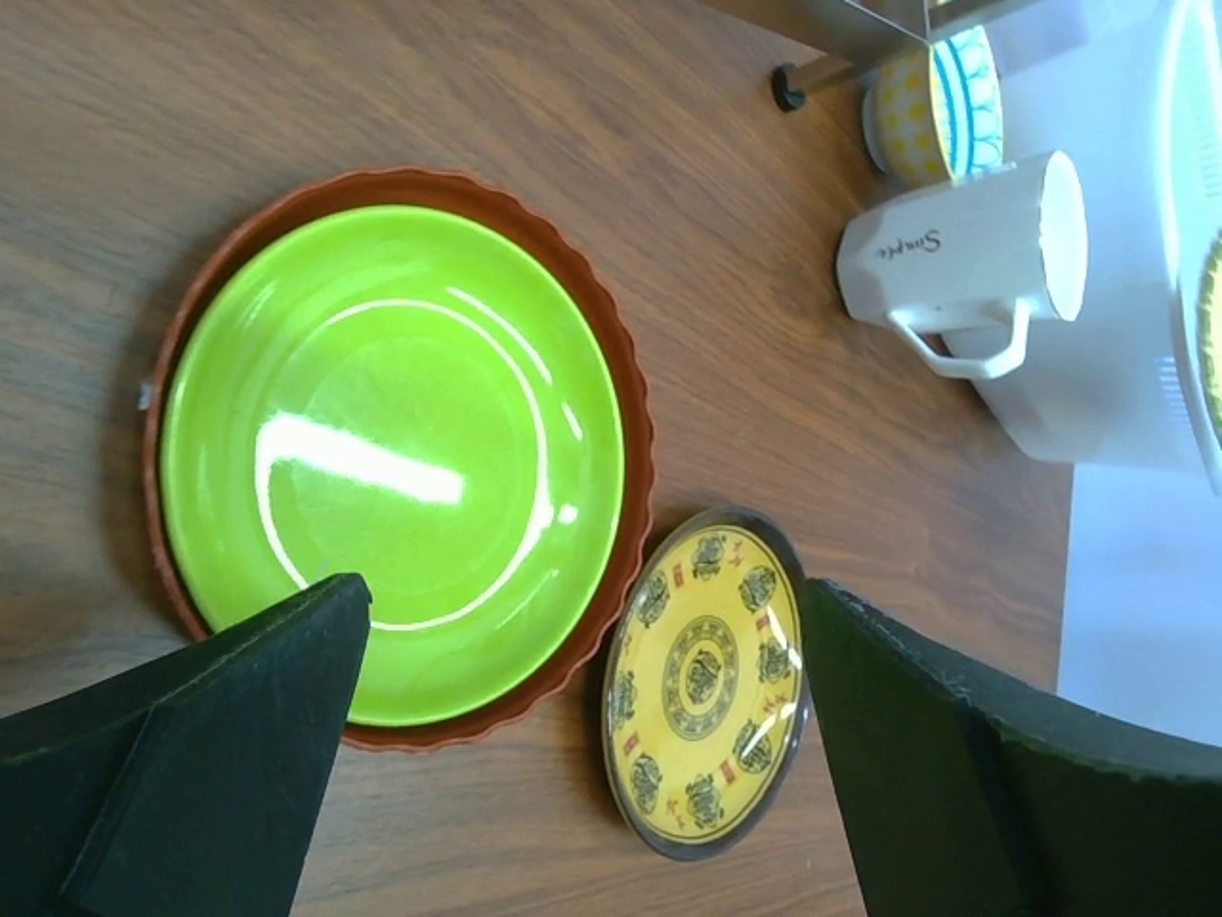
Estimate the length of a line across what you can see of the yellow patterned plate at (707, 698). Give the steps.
Actual size: about 14.7 cm
Edges: (706, 512), (706, 854)
Size in pixels = 854 - 512 = 342 px
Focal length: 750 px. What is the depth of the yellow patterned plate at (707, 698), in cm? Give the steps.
Distance = focal length * actual size / size in pixels = 750 * 14.7 / 342 = 32.2 cm
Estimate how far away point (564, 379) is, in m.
0.262
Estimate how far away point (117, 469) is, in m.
0.177
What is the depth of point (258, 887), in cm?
10.1
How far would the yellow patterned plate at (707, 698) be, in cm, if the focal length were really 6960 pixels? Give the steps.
Distance = focal length * actual size / size in pixels = 6960 * 14.7 / 342 = 299.2 cm
